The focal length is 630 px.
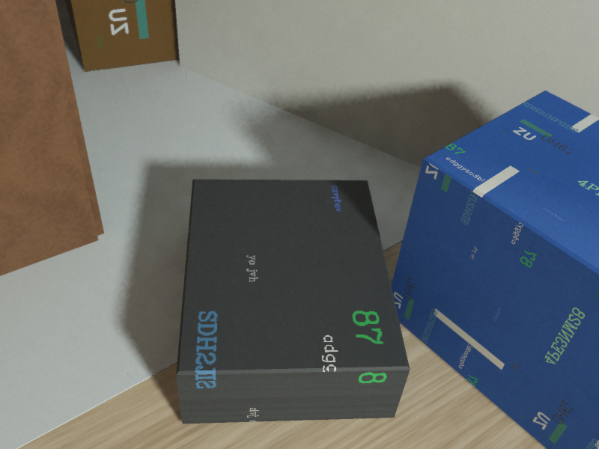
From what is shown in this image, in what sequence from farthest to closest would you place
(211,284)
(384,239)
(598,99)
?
(384,239) → (598,99) → (211,284)

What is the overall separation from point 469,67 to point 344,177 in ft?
0.246

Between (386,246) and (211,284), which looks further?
(386,246)

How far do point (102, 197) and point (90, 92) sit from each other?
8.8 cm

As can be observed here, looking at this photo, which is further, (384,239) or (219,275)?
(384,239)

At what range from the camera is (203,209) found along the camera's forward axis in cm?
23.5

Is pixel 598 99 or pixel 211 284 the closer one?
pixel 211 284

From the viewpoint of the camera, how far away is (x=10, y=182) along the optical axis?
0.221 metres

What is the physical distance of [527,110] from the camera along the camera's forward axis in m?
0.215

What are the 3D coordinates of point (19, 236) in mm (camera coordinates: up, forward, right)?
(-4, 238, -105)

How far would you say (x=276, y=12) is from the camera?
12.01 inches

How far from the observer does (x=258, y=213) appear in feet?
0.771

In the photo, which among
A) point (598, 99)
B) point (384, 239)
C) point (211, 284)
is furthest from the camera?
point (384, 239)

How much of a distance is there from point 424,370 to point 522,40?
0.134 meters

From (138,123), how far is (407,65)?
13.8 centimetres

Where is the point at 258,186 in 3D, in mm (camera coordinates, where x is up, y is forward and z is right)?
(15, 246, -16)

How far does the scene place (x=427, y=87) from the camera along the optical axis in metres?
0.283

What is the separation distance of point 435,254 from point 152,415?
10.7 cm

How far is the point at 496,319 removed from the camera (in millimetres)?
199

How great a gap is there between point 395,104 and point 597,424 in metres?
0.167

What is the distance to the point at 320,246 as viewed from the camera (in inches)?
8.85

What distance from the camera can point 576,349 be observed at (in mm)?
179

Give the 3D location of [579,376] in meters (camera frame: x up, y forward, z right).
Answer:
(-0.044, 0.182, 0.081)
